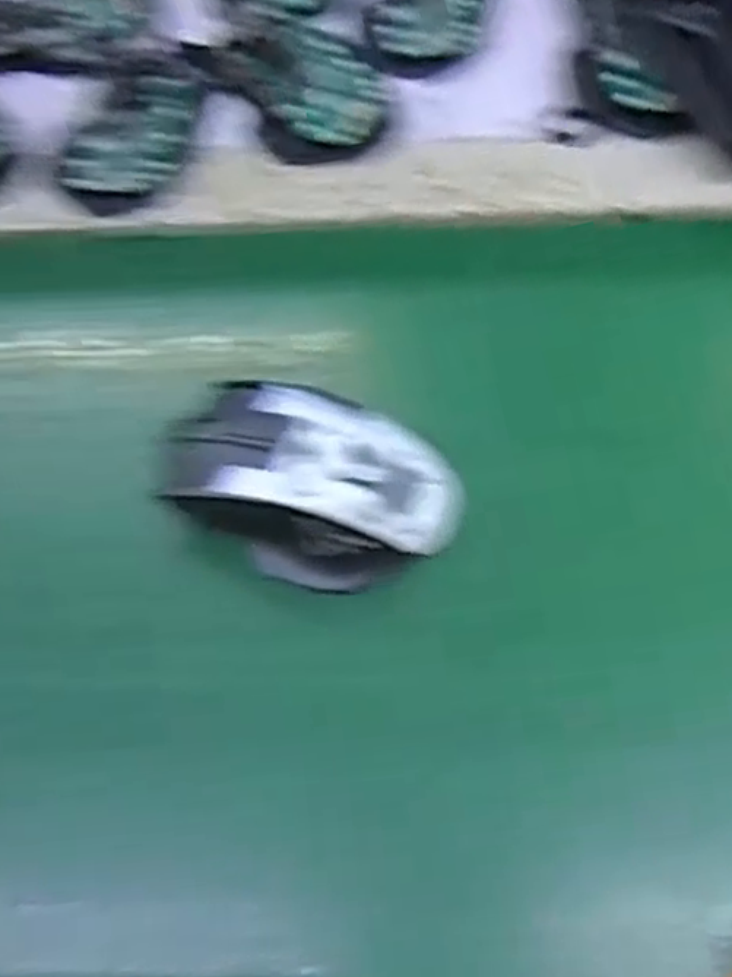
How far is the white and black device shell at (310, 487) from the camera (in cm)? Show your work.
Edge pixels: (166, 433), (454, 537)
True span ≈ 11.8 cm
Span in the image = √((454 - 166)² + (537 - 433)²) = 306 px
Focal length ≈ 1030 px
Depth = focal length × true span / span in the image = 1030 × 11.8 / 306 = 39.7 cm
